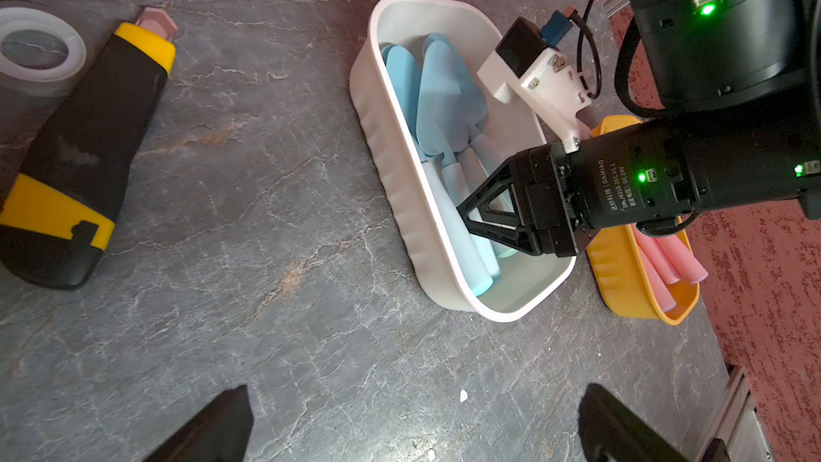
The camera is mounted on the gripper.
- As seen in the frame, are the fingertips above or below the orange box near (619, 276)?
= below
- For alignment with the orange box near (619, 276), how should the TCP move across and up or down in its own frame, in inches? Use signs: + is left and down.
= (-9.7, 6.3)
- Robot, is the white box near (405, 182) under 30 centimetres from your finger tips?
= yes
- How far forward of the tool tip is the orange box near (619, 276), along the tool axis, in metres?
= 0.265
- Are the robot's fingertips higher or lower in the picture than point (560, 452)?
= higher
